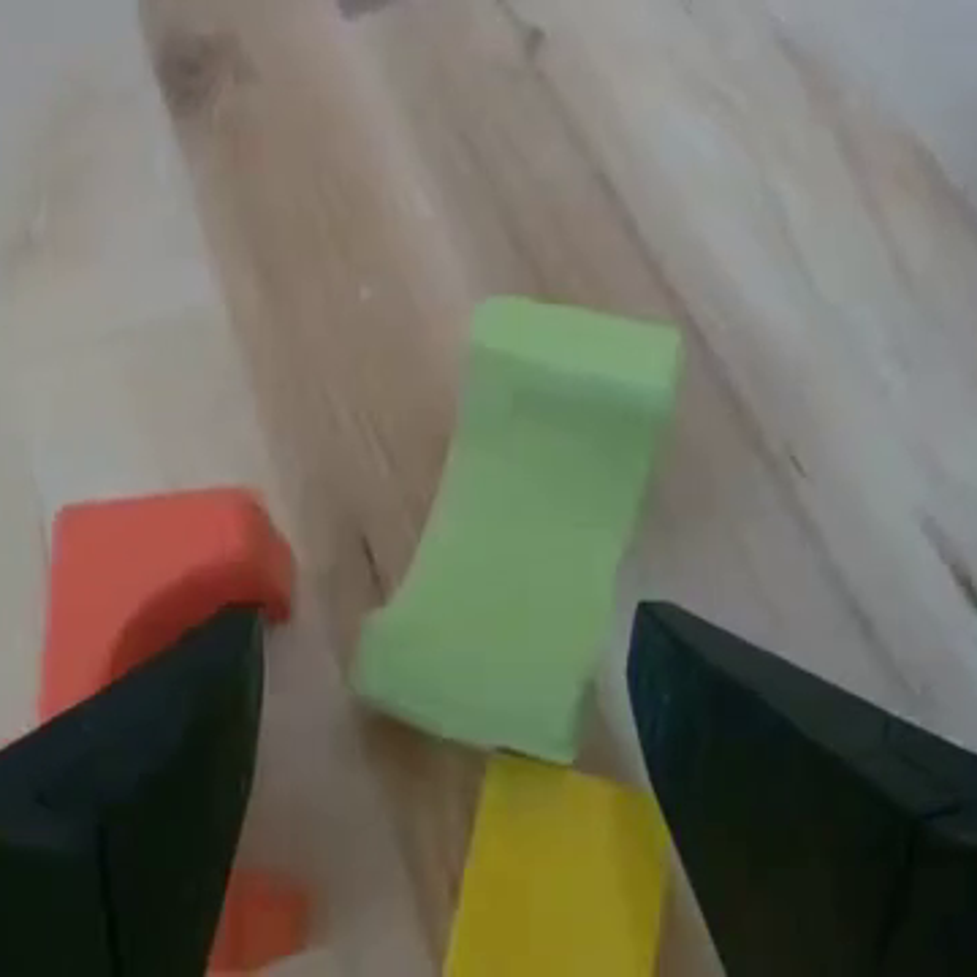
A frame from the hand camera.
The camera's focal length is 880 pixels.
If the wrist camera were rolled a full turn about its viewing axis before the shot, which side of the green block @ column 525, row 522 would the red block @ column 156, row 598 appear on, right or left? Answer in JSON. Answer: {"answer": "left"}
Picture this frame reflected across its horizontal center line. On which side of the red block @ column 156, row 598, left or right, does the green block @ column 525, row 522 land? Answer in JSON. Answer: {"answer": "right"}
